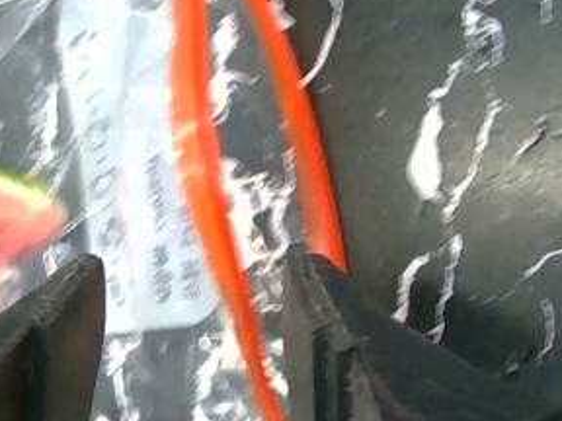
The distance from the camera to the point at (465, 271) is 0.215 m.
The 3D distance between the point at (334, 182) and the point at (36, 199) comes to 0.106 m.
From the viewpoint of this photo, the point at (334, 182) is 0.229 m away.
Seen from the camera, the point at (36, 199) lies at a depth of 0.263 m.
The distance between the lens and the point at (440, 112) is 0.219 m.
